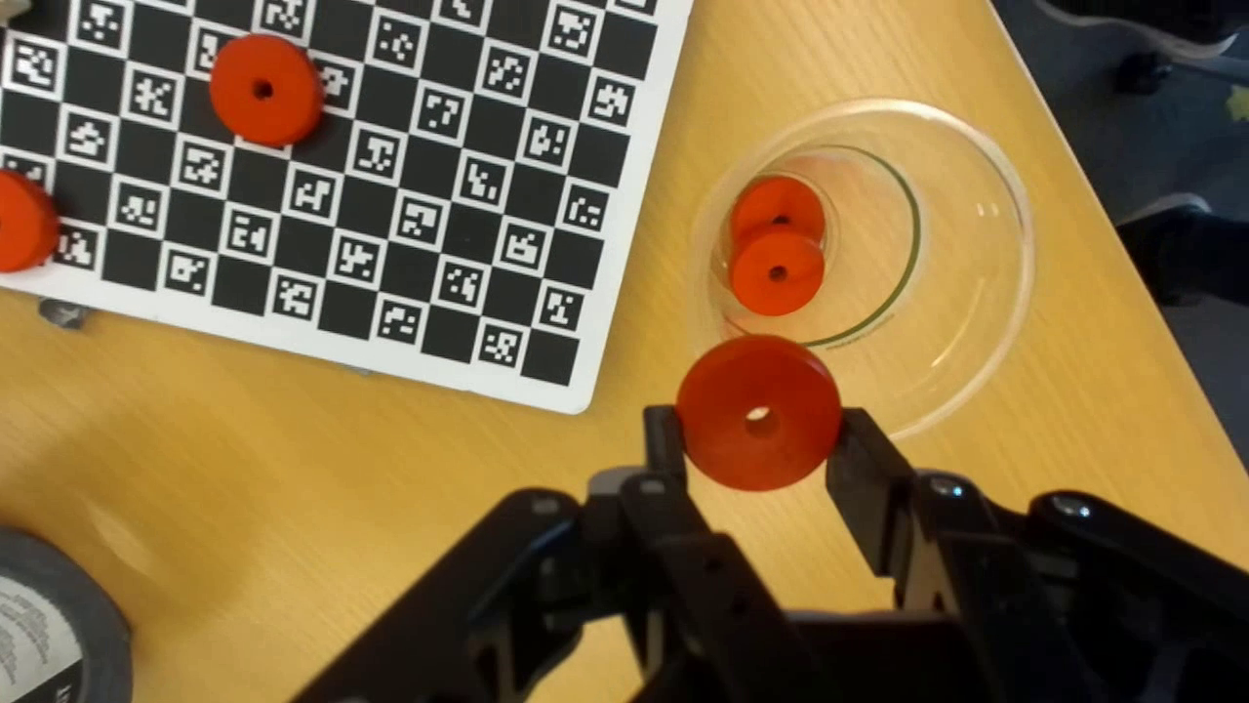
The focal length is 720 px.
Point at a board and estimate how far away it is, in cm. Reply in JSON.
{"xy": [556, 390], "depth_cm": 28.8}
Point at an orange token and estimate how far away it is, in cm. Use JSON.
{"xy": [760, 365], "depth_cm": 15.4}
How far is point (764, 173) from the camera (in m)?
0.289
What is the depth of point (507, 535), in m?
0.110
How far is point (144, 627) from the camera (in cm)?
33.3
